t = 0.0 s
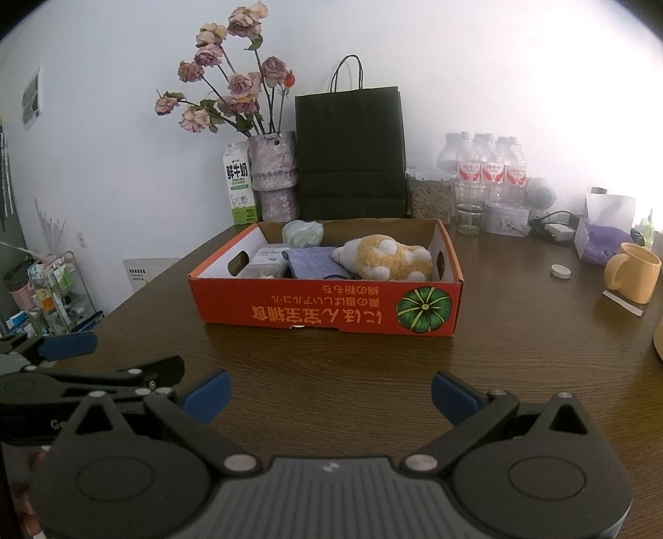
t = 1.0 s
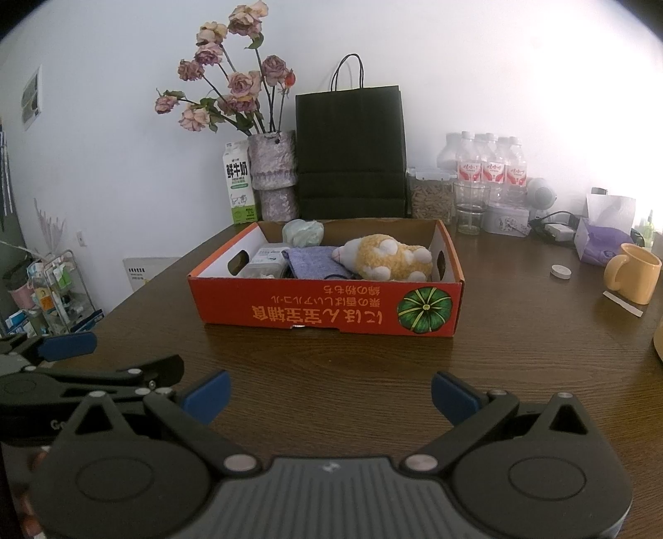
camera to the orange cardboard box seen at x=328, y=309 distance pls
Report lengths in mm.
345 millimeters
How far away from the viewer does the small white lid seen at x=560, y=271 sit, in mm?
429 millimeters
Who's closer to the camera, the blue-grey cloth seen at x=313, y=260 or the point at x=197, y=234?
the blue-grey cloth seen at x=313, y=260
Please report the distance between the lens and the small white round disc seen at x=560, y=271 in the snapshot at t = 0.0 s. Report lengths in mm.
428 millimeters
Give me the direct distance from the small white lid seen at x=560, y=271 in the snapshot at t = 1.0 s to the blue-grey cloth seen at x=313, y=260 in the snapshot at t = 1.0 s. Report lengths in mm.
425 millimeters
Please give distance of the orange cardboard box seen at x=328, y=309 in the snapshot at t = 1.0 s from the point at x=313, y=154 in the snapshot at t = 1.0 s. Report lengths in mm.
487 millimeters
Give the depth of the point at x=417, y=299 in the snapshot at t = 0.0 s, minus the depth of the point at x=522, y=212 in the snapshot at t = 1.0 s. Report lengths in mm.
-264 millimeters
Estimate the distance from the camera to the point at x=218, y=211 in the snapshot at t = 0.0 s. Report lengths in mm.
954 millimeters
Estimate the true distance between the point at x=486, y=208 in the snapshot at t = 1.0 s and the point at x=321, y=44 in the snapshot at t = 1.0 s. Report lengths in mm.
596 millimeters
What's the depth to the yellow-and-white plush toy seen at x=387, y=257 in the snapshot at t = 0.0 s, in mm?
364 millimeters
